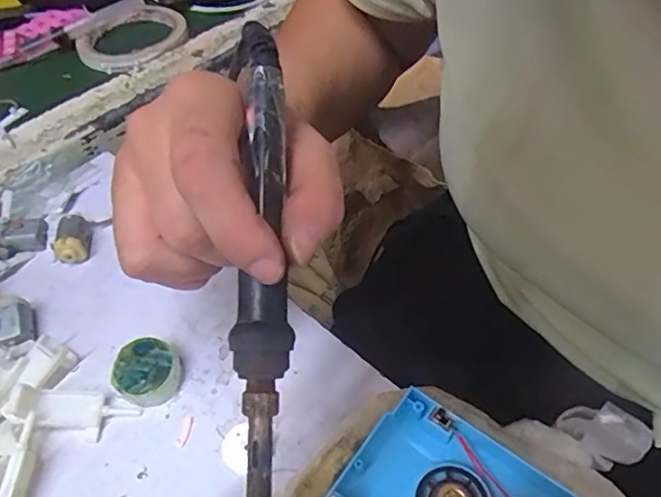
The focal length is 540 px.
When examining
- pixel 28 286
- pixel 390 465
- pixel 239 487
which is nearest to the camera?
pixel 390 465

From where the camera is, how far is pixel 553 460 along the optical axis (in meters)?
0.223

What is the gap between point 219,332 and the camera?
1.003ft

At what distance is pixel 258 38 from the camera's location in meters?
0.211

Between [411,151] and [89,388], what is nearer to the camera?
[89,388]

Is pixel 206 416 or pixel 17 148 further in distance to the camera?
pixel 17 148

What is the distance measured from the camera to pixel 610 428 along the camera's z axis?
22.6cm

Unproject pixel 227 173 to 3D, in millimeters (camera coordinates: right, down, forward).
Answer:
(-32, -24, 172)

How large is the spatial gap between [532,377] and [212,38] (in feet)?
1.242

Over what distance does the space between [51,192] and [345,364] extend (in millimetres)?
236

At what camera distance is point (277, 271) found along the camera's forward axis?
0.597ft

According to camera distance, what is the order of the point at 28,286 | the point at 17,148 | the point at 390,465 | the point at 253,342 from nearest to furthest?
1. the point at 253,342
2. the point at 390,465
3. the point at 28,286
4. the point at 17,148

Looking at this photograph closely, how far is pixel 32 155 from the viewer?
386 mm

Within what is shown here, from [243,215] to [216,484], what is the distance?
15.0 centimetres

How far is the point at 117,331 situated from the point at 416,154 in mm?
597

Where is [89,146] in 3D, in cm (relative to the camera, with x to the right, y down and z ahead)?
(-18.0, -7.6, 40.8)

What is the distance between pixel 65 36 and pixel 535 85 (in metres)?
0.428

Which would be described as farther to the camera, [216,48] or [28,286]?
[216,48]

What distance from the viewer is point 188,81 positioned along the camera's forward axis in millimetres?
198

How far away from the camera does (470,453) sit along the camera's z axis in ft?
0.727

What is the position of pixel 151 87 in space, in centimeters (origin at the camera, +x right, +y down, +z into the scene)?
(-14.4, -12.9, 43.9)

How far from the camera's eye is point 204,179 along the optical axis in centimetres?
16.9

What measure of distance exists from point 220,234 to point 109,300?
181 millimetres
